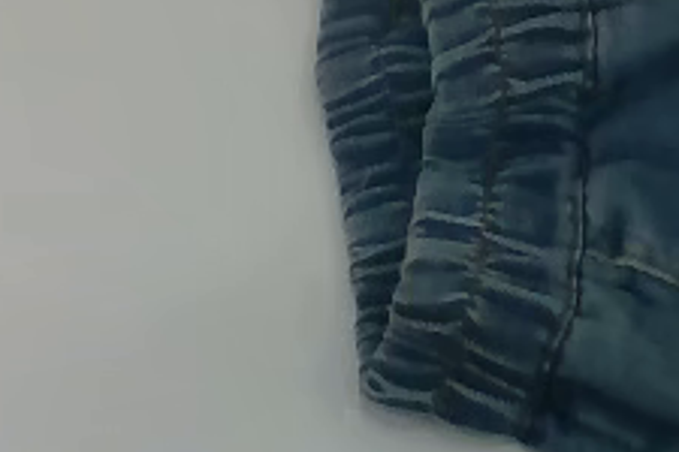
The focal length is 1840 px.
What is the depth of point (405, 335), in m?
0.450
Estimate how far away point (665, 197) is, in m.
0.462
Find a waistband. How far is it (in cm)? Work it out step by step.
Pixel: (451, 73)
Opposite edges: (317, 69), (591, 47)
Span in the image = sqrt((591 - 317)**2 + (69 - 47)**2) = 275 px
Actual span ~ 7.5 cm
Distance = focal length * actual span / span in the image = 1840 * 7.5 / 275 = 50.2 cm
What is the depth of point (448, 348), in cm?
44.9
